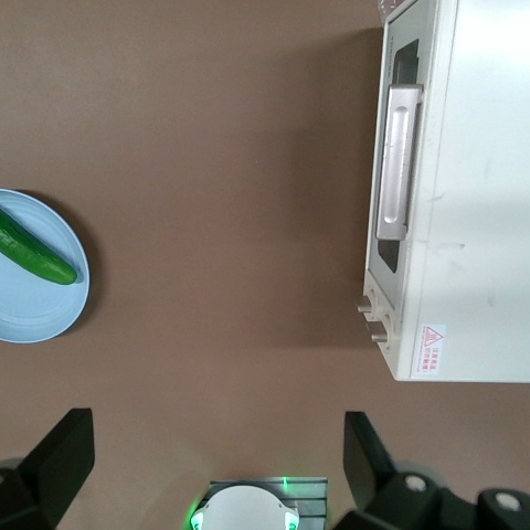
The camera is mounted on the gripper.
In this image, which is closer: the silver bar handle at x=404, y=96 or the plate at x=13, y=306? The silver bar handle is nearer the lens.
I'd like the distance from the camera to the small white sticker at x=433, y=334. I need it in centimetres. 40.2 cm from the camera.
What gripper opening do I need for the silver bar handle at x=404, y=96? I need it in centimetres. That'd be about 2.3 cm.
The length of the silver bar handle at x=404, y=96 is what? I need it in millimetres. About 132 mm.
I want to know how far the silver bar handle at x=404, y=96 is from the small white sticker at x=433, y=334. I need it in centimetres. About 21.7 cm apart.
